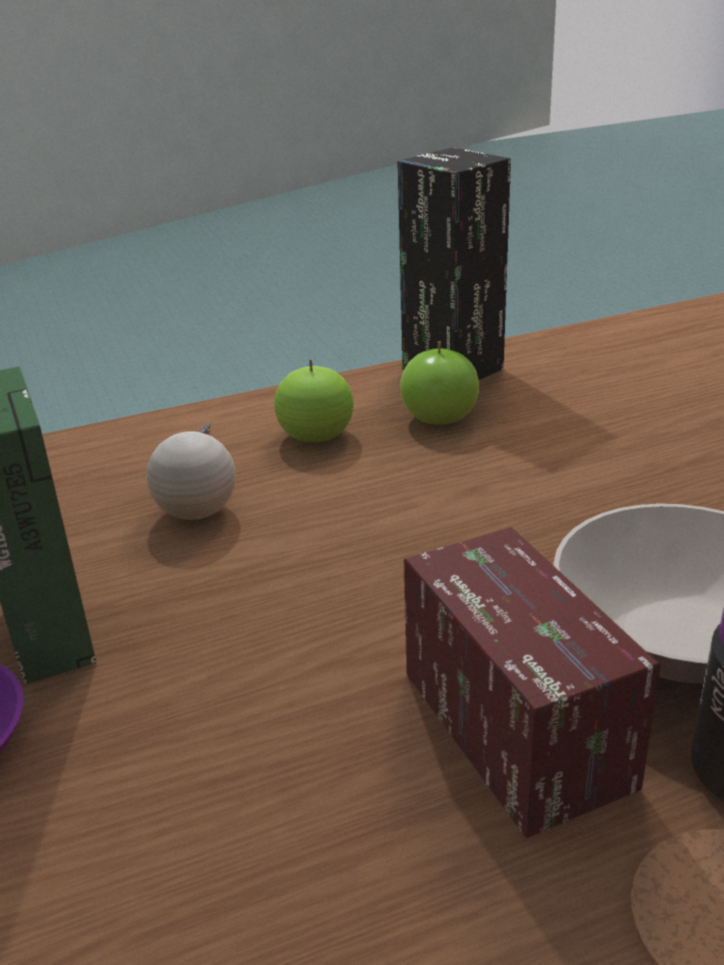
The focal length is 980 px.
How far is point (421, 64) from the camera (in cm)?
499.6
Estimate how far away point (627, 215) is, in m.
4.150
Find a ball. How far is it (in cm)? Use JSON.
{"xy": [190, 475], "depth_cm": 68.6}
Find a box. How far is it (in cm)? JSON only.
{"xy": [528, 678], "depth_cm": 44.3}
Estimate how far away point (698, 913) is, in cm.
42.7
